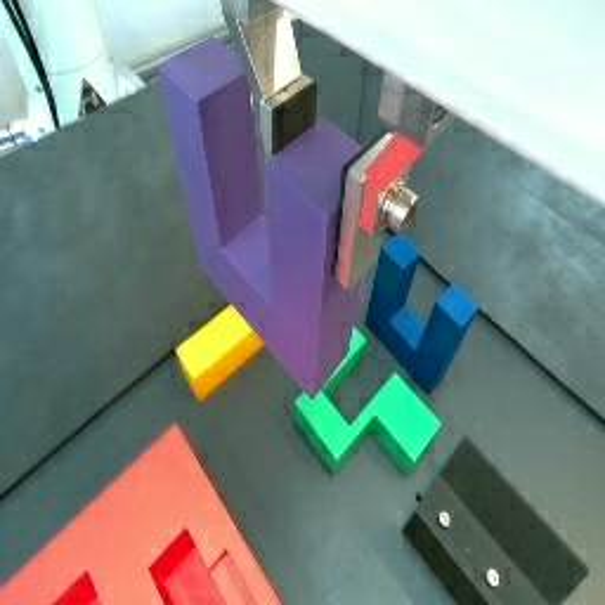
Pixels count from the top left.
Does the camera see the surface at 38,350 from a shorter distance than the surface at 521,272?
A) Yes
B) No
Answer: A
Distance of the surface at 480,329 from the lens?
A) 68.2 cm
B) 46.2 cm
C) 21.3 cm
D) 31.4 cm
Answer: B
From the camera, how far is the surface at 218,298?
A) 46.0 cm
B) 100.0 cm
Answer: A
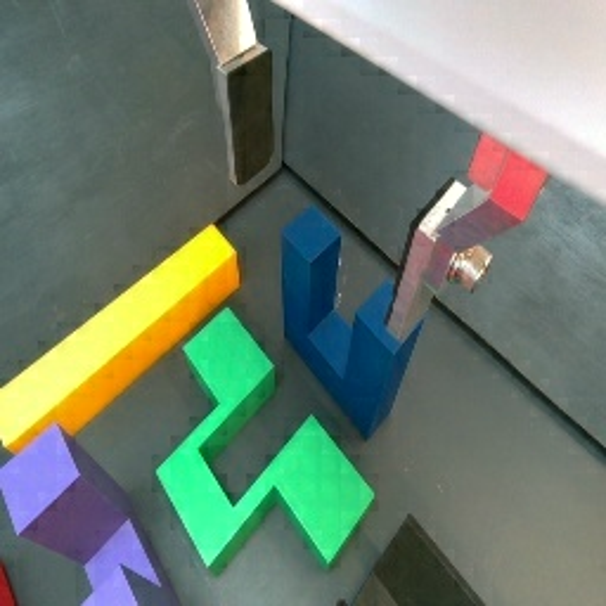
Does the camera see the surface at 252,531 from a shorter distance than the surface at 410,401?
A) Yes
B) No
Answer: A
Distance of the surface at 76,152 from the lens?
A) 31.9 cm
B) 70.1 cm
Answer: A
From the camera, how far is the surface at 465,169?
A) 31.4 cm
B) 20.5 cm
Answer: A
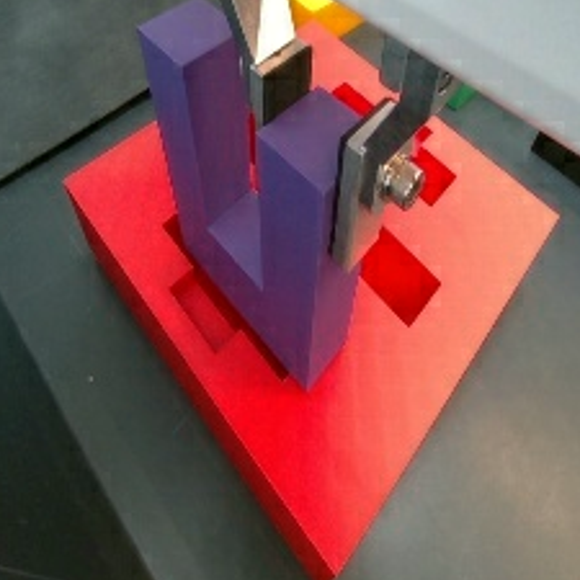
Does the camera see the surface at 558,287 from a shorter distance than the surface at 166,310?
A) No
B) Yes
Answer: A
Distance of the surface at 132,132 from the lens?
A) 71.6 cm
B) 8.6 cm
C) 35.3 cm
D) 17.4 cm
Answer: C
From the camera, how far is the surface at 326,37?
A) 71.2 cm
B) 33.9 cm
C) 103.2 cm
D) 49.1 cm
Answer: B
